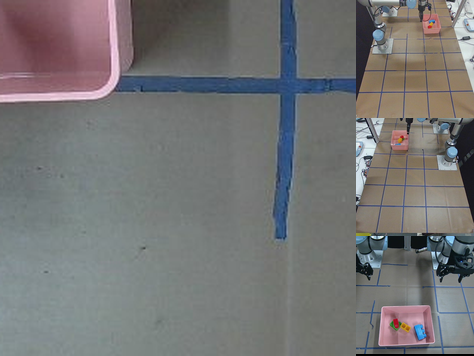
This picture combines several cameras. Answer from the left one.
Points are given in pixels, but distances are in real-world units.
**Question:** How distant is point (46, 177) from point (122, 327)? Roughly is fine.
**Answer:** It comes to 11 centimetres.

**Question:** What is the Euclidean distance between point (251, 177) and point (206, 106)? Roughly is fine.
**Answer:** They're about 6 centimetres apart.

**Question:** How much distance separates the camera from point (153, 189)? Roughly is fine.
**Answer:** It's roughly 46 centimetres from the lens.

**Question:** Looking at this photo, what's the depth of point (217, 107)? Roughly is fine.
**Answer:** The camera is 45 centimetres from point (217, 107).

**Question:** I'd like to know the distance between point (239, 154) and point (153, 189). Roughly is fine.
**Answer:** About 6 centimetres.

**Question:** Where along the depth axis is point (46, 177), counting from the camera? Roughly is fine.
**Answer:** Looks like 47 centimetres.

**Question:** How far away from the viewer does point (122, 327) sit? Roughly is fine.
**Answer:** Its depth is about 48 centimetres.

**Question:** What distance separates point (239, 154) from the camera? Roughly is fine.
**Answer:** Estimated at 45 centimetres.

